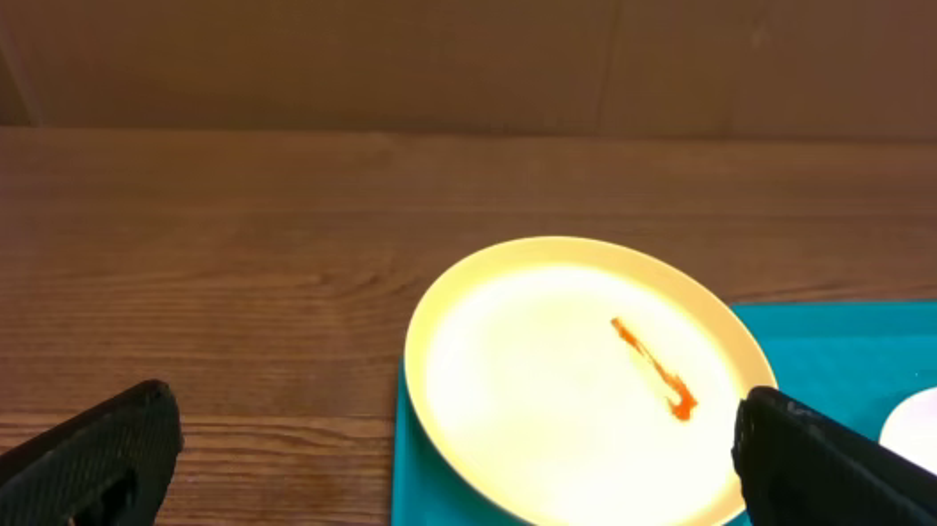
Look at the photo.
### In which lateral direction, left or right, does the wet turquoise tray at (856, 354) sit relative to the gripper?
Looks like right.

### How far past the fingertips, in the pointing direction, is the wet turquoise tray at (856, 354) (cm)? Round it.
Approximately 20 centimetres.

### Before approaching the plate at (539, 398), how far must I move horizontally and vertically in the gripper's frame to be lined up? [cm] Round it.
It's 4 centimetres to the right and 15 centimetres down.

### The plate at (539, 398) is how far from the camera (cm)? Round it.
It's about 30 centimetres away.

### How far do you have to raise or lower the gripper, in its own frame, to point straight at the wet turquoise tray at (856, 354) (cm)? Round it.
Shift 16 centimetres down.

